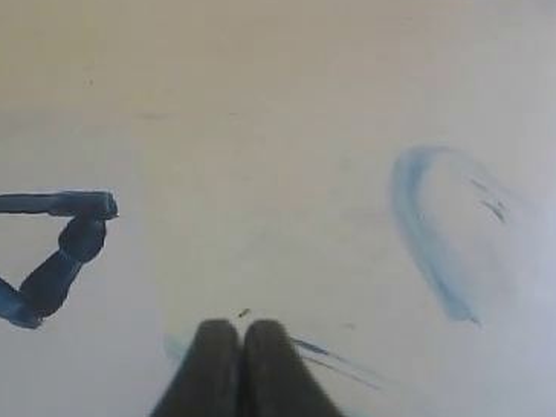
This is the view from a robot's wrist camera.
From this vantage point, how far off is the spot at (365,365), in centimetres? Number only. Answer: 33.9
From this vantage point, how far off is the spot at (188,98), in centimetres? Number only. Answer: 52.1
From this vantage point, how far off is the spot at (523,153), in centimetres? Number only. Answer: 49.6
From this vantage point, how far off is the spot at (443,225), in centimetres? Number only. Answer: 42.6
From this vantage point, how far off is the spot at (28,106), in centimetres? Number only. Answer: 49.5
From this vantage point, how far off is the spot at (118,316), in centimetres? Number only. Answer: 34.8
